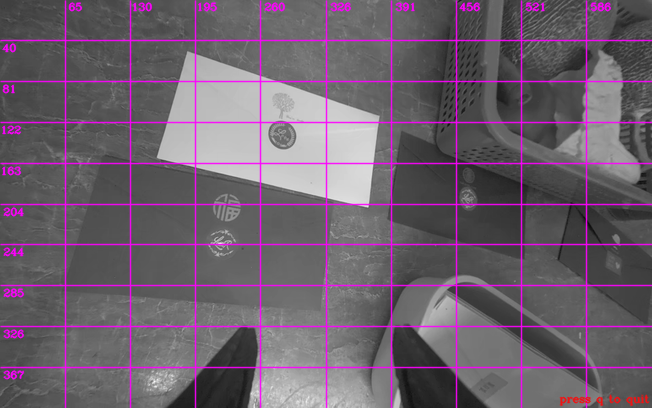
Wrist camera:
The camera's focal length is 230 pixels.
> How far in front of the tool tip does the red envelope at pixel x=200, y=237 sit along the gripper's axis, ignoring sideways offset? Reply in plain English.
Along the gripper's pointing direction, the red envelope at pixel x=200, y=237 lies ahead of the fingertips by 0.120 m.
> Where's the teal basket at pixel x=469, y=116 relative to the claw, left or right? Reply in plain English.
To reach the teal basket at pixel x=469, y=116, the hand has to go right.
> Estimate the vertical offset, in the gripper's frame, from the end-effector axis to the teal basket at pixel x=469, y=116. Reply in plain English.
In the gripper's frame, the teal basket at pixel x=469, y=116 sits relative to its pointing line, up or down, at 0.059 m up.
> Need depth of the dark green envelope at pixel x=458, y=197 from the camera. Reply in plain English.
Seen from the camera, the dark green envelope at pixel x=458, y=197 lies at a depth of 0.304 m.
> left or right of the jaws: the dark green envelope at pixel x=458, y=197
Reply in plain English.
To line up with the dark green envelope at pixel x=458, y=197, the gripper must shift right.
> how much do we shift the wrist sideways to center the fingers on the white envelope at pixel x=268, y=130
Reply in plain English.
The TCP must translate sideways to align with the white envelope at pixel x=268, y=130, by 0.060 m to the left.
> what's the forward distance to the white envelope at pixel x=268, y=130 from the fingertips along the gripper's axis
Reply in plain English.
Along where the gripper points, the separation between its tips and the white envelope at pixel x=268, y=130 is 0.192 m.
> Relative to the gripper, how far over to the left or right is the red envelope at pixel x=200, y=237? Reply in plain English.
To be in line with the red envelope at pixel x=200, y=237, the fingertips should slide 0.118 m to the left.
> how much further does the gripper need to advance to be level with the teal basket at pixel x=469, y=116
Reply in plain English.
Looking down the gripper's axis, the fingertips are behind the teal basket at pixel x=469, y=116 by 0.182 m.
